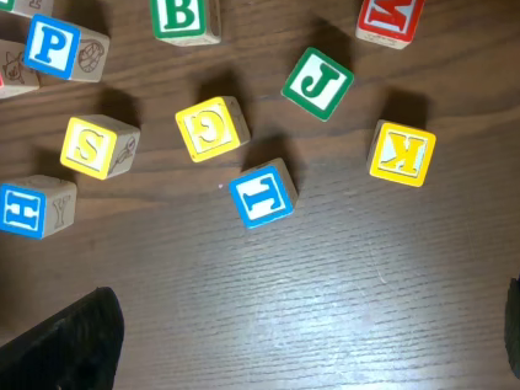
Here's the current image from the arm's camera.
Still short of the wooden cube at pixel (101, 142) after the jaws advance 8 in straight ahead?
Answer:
no
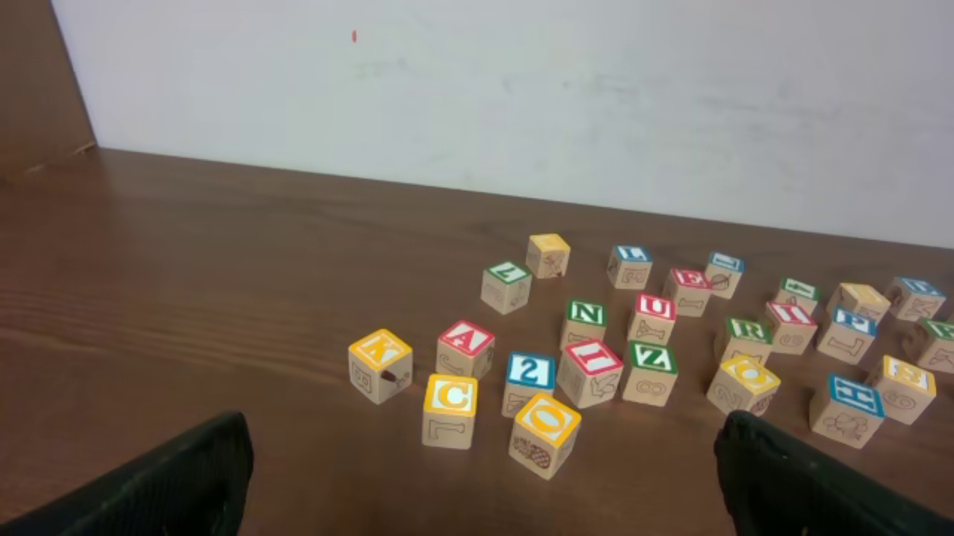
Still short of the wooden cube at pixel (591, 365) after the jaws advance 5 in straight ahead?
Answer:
yes
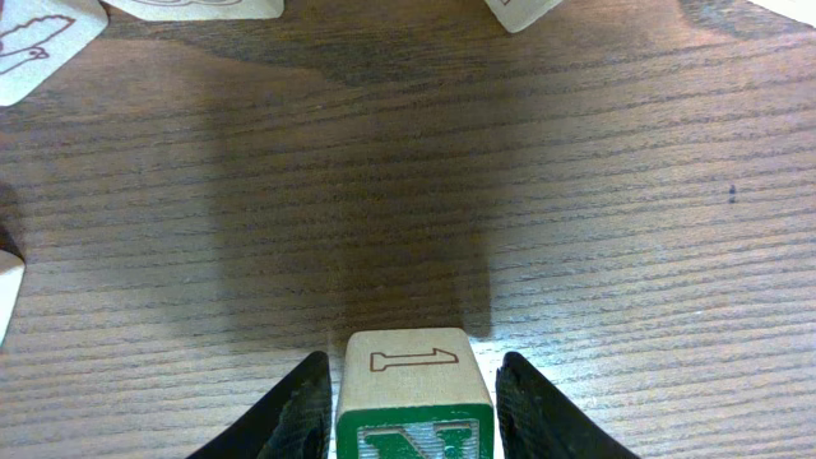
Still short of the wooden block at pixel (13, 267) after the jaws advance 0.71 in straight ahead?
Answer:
no
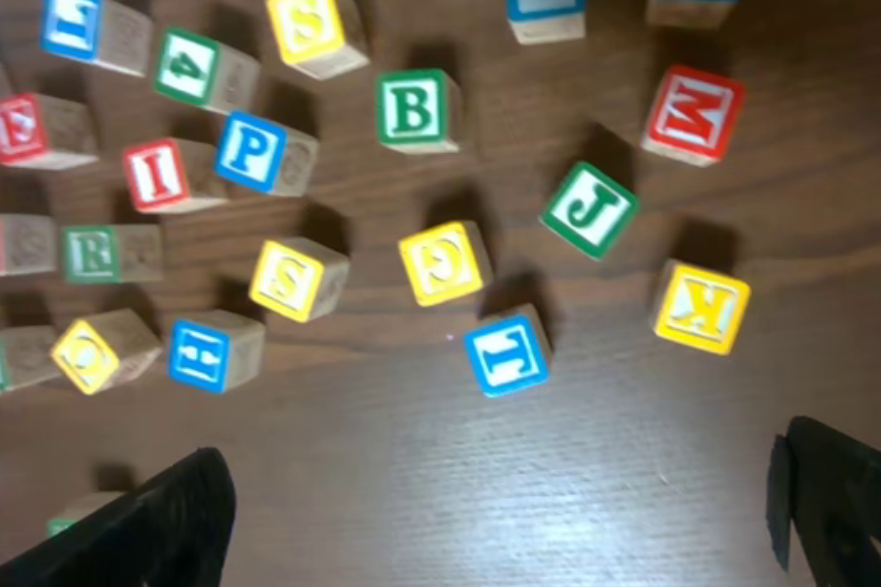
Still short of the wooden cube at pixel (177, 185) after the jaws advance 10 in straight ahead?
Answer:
no
